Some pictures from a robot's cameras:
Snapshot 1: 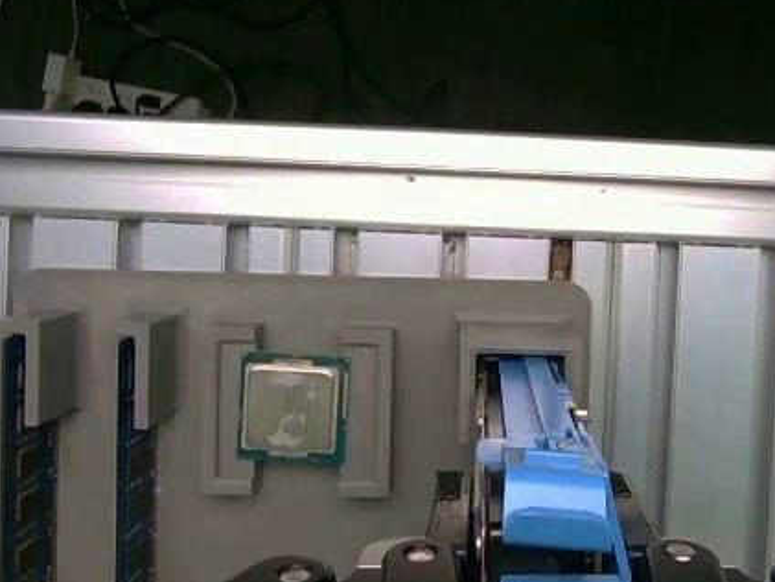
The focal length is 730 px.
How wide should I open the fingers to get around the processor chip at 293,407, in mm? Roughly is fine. 37
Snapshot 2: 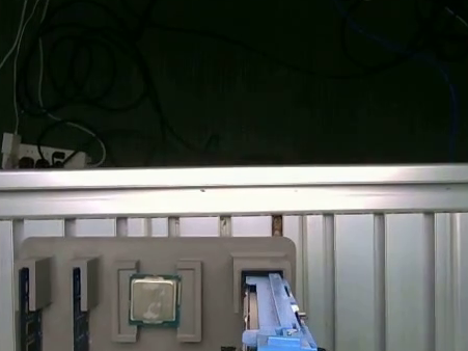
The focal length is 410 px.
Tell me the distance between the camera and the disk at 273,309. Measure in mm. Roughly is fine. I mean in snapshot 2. 179
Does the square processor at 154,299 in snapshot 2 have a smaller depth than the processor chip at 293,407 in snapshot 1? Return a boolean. False
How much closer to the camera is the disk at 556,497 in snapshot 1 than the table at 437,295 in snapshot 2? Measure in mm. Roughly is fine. 206
